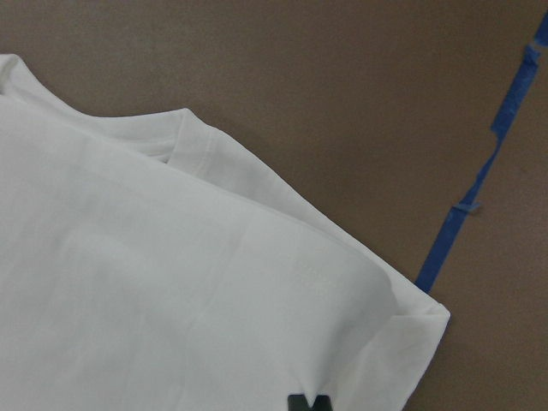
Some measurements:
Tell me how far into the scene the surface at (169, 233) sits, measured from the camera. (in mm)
189 mm
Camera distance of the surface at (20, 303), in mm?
208 mm
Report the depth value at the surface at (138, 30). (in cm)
28.0 cm
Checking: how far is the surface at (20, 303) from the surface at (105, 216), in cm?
6.9 cm
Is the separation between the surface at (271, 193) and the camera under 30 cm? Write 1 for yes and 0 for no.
1
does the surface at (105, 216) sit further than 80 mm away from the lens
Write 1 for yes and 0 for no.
1
